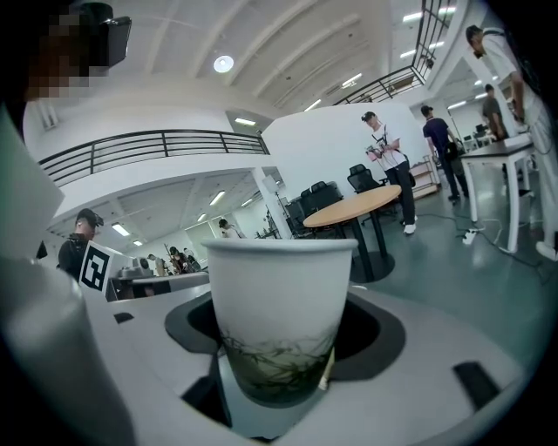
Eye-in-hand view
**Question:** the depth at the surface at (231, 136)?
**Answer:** 3.47 metres.

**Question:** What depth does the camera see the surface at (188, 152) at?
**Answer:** The surface at (188, 152) sits about 2.38 metres away.

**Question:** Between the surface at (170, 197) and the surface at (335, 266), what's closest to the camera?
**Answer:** The surface at (335, 266) is closest.

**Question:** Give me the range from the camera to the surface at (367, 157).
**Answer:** Around 2.37 metres.

